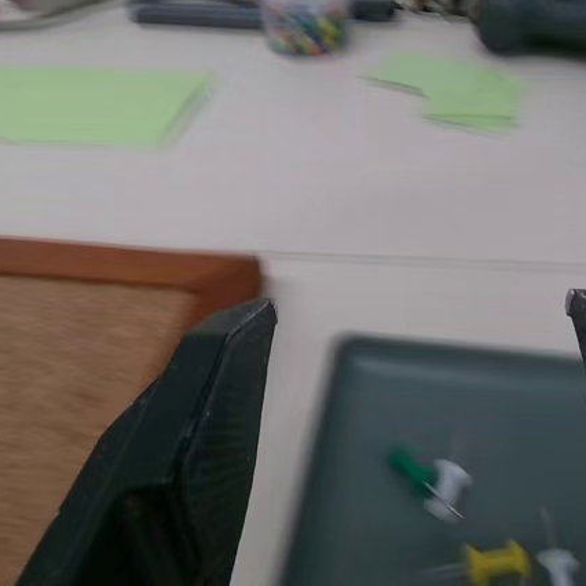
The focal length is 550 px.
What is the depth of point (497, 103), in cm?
35.6
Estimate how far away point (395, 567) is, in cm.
13.4
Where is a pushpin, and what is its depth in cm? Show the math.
Pixel: (453, 479)
Edges: (438, 517), (455, 463)
Size in pixels = √((455 - 438)² + (517 - 463)²) = 57 px
Real size ≈ 1.5 cm
Distance = focal length × real size / size in pixels = 550 × 1.5 / 57 = 14.5 cm
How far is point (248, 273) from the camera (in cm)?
19.4
